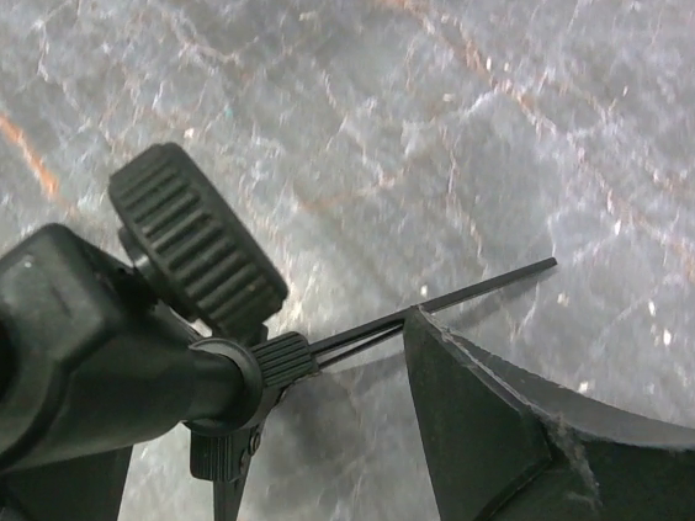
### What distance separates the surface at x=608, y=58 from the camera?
That's 219 millimetres.

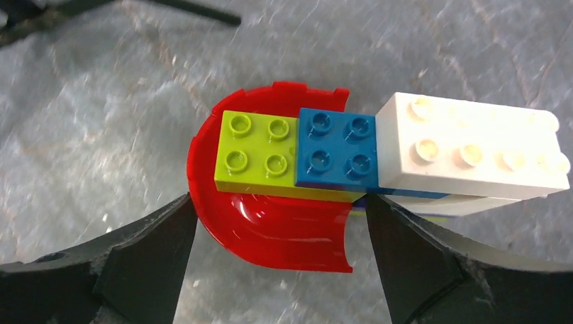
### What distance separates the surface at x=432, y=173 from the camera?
That's 106 millimetres.

